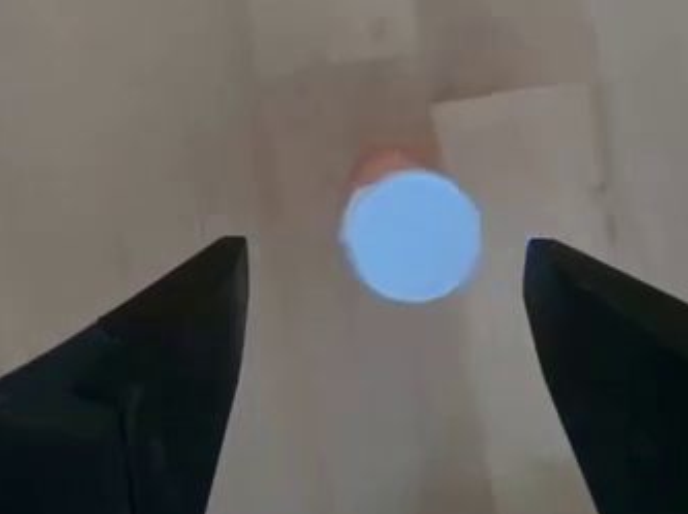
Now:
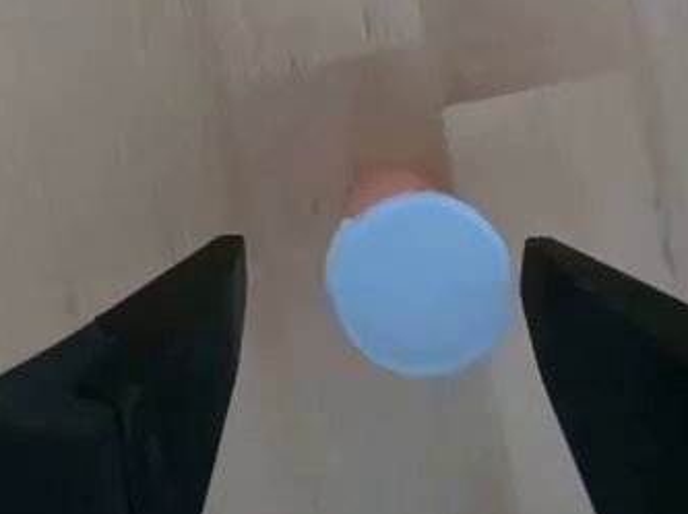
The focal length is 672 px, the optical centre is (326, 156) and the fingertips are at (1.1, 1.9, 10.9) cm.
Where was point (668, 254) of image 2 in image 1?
[612, 231]
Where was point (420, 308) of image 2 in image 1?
[414, 257]
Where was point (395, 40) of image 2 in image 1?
[393, 46]
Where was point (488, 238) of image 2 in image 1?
[467, 209]
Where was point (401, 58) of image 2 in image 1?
[398, 64]
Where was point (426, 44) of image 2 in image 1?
[419, 50]
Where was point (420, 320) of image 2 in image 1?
[414, 266]
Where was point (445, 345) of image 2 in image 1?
[431, 283]
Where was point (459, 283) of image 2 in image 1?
[443, 239]
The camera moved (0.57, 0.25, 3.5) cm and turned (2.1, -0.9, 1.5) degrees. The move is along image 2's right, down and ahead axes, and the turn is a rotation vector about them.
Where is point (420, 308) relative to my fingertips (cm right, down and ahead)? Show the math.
Same point in image 1: (414, 257)
Lens distortion: small
Without the rotation = (414, 257) rotated by (-2.1, 0.9, -1.5) degrees = (428, 280)
Parallax in y = 280 - 308 = -28 px
Pixels from centre = 280 - 156 = 124 px
Depth = (focal length * move down - pixels from centre * move ahead) / parallax = (672 * 0.25 - 124 * 3.5) / (-28) = (168 - 434) / (-28) = -266 / (-28) = 9.5 cm
Right of the camera = (x - centre x) * depth / focal length = (420 - 326) * 9.5 / 672 = 1.3 cm
Down from the camera = (y - centre y) * depth / focal length = (308 - 156) * 9.5 / 672 = 2.1 cm
From the fingertips = (right, down, depth) - fingertips = (1.3, 2.1, 9.5) - (1.1, 1.9, 10.9) = (0.2, 0.2, -1.4) cm
Between the fingers? yes
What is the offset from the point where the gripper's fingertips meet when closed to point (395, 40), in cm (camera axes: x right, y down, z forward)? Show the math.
Same point in image 1: (393, 46)
Lens distortion: small
Without the rotation = (393, 46) rotated by (-2.1, 0.9, -1.5) degrees = (401, 69)
Parallax in y = 69 - 40 = 29 px
Pixels from centre = 69 - 156 = -87 px
Depth = (focal length * move down - pixels from centre * move ahead) / parallax = (672 * 0.25 - (-87) * 3.5) / 29 = (168 - (-304.5)) / 29 = 472.5 / 29 = 16.3 cm
Right of the camera = (x - centre x) * depth / focal length = (395 - 326) * 16.3 / 672 = 1.7 cm
Down from the camera = (y - centre y) * depth / focal length = (40 - 156) * 16.3 / 672 = -2.8 cm
From the fingertips = (right, down, depth) - fingertips = (1.7, -2.8, 16.3) - (1.1, 1.9, 10.9) = (0.6, -4.7, 5.4) cm
Between the fingers? no
